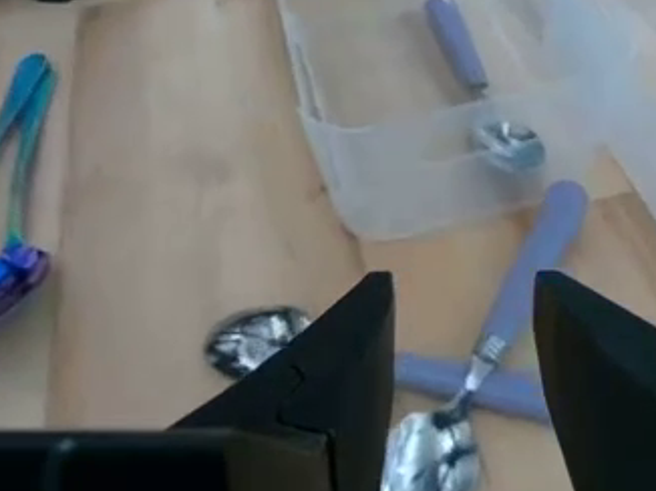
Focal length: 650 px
* **gripper move toward the silver spoon at (431, 451):** left 0.1 inches, down 4.8 inches, forward 3.7 inches
* **jaw tips to the lavender handle at (449, 29) forward along the gripper's axis:** 12.4 inches
